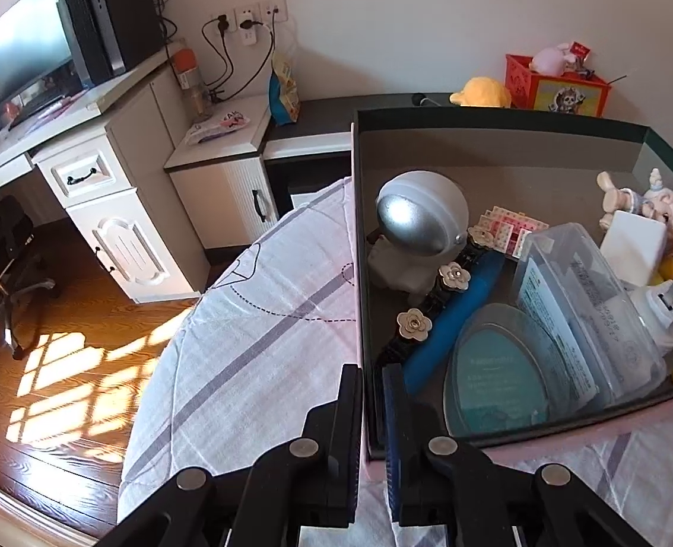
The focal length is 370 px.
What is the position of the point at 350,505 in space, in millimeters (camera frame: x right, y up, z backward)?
(2, -47, -64)

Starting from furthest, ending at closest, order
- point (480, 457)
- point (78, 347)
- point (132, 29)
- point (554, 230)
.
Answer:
point (78, 347) → point (132, 29) → point (554, 230) → point (480, 457)

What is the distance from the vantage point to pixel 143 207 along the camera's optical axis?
2.873 feet

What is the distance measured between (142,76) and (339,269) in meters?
0.963

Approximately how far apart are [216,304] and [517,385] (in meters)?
0.179

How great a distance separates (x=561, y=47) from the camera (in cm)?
86.4

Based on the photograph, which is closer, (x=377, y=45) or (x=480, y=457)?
(x=480, y=457)

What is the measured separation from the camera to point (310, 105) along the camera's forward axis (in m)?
1.157

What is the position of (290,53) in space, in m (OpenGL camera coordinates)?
(-0.168, 0.735, -1.063)

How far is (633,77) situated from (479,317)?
1.613 meters

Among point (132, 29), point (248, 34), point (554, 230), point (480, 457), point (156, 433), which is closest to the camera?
point (480, 457)

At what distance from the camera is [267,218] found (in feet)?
3.644

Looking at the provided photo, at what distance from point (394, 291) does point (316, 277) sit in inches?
2.16

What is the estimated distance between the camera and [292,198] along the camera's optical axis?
106.0 centimetres

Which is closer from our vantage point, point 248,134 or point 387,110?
point 387,110

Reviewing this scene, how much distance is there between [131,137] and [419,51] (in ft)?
3.053

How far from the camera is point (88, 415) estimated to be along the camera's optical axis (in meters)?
0.935

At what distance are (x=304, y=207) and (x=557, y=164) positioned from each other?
224 millimetres

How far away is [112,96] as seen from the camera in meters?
0.691

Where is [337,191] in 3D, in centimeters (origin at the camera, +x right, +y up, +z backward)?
(0.1, 6.5, -28.4)

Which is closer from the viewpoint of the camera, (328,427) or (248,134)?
(328,427)

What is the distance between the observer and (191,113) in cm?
108.6

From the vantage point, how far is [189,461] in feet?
0.513
